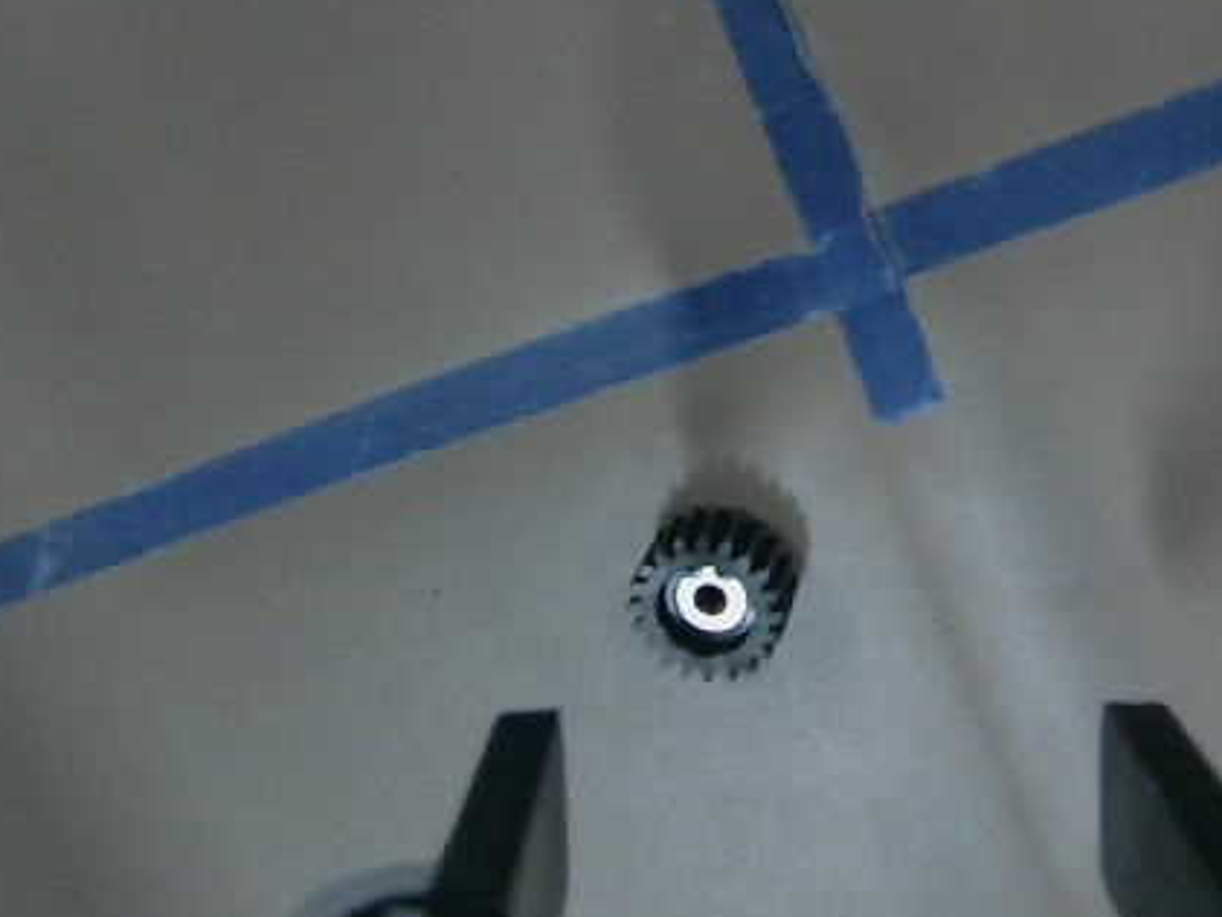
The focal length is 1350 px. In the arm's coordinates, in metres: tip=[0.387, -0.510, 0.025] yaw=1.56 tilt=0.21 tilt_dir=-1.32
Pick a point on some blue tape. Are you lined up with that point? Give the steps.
Blue tape: pixel (892, 381)
Spot straight below the gripper: (859, 667)
Gap right in the image ≈ 0.006 m
Gap up in the image ≈ 0.042 m
Image right, in the arm's axes = (cos(yaw), sin(yaw)) = (cos(1.56), sin(1.56)) = (0.011, 1.000)
Image up, in the arm's axes = (-sin(yaw), cos(yaw)) = (-1.000, 0.011)
Move = gap right × image right + gap up × image up = 0.006 × (0.011, 1.000) + 0.042 × (-1.000, 0.011) = (-0.042, 0.006) m
Target = tip + move = (0.387, -0.510) + (-0.042, 0.006) = (0.345, -0.504) m
Distance to move = √((-0.042)² + 0.006²) = 0.042 m
Lined up (within 0.02 m)? 0.042 ≥ 0.02, so no
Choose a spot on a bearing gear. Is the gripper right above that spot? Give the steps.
Bearing gear: pixel (712, 584)
Spot straight below the gripper: (859, 667)
Gap right in the image ≈ -0.020 m
Gap up in the image ≈ 0.013 m
Image right, in the arm's axes = (cos(yaw), sin(yaw)) = (cos(1.56), sin(1.56)) = (0.011, 1.000)
Image up, in the arm's axes = (-sin(yaw), cos(yaw)) = (-1.000, 0.011)
Move = gap right × image right + gap up × image up = -0.020 × (0.011, 1.000) + 0.013 × (-1.000, 0.011) = (-0.013, -0.020) m
Target = tip + move = (0.387, -0.510) + (-0.013, -0.020) = (0.374, -0.530) m
Distance to move = √((-0.013)² + (-0.020)²) = 0.024 m
Lined up (within 0.02 m)? 0.024 ≥ 0.02, so no
